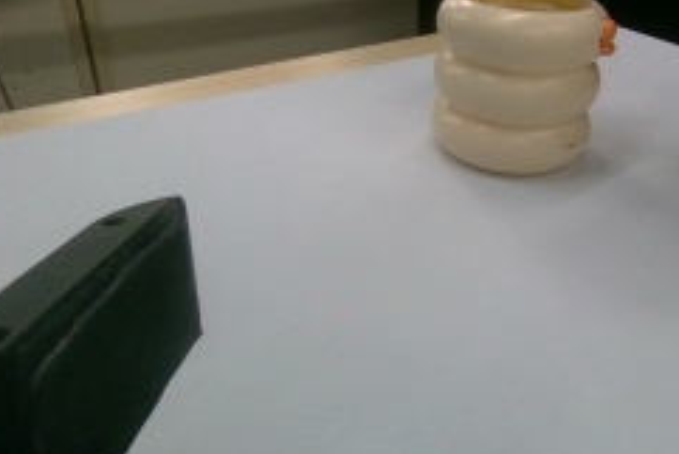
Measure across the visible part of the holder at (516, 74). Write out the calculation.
Real span ≈ 9.8 cm
Edge pixels: (437, 54), (599, 92)
Span in pixels = √((599 − 437)² + (92 − 54)²) = 166 px
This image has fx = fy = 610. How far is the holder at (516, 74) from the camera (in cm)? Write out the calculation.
Depth = focal length × real span ÷ span in pixels = 610 × 9.8 ÷ 166 = 36.0 cm
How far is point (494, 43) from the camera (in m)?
0.33
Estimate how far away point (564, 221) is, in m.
0.33
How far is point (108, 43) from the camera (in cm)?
145.9
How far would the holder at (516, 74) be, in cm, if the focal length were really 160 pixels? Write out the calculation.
Depth = focal length × real span ÷ span in pixels = 160 × 9.8 ÷ 166 = 9.4 cm
